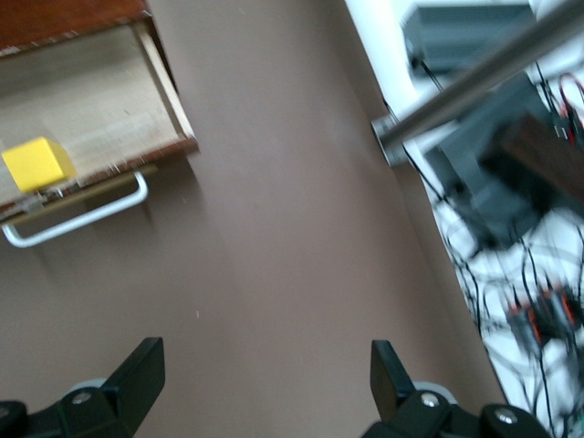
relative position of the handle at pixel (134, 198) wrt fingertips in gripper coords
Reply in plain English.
Should be 8.1 inches to the left, 2.1 inches up and 13.0 inches forward.
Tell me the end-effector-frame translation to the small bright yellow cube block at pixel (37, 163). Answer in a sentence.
The small bright yellow cube block at pixel (37, 163) is 10.9 inches to the left, 3.8 inches up and 9.7 inches forward.
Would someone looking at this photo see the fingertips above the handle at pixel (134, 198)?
No.
